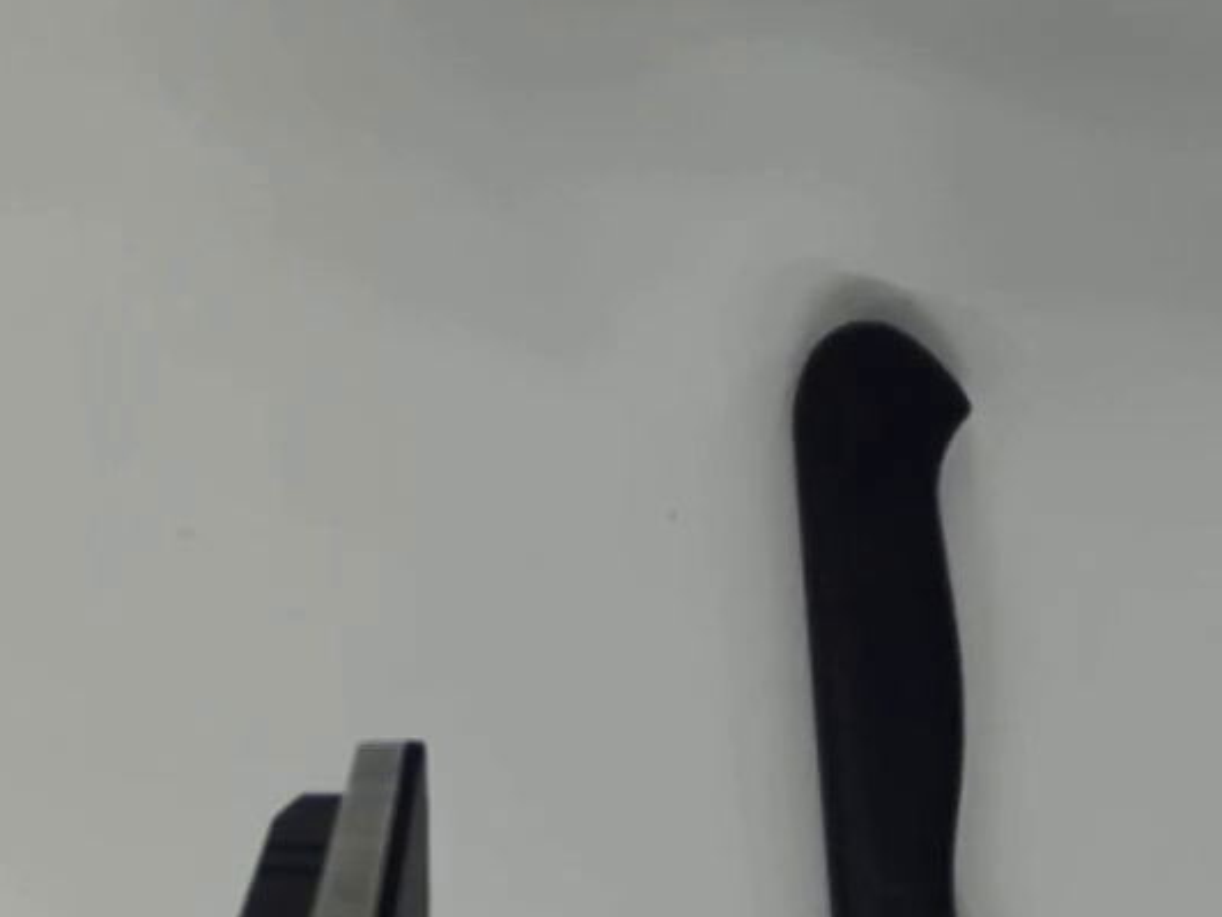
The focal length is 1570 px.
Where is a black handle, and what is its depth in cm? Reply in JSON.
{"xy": [885, 407], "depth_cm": 21.7}
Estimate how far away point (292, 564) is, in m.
0.226
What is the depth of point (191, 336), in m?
0.221
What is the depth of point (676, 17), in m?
0.216
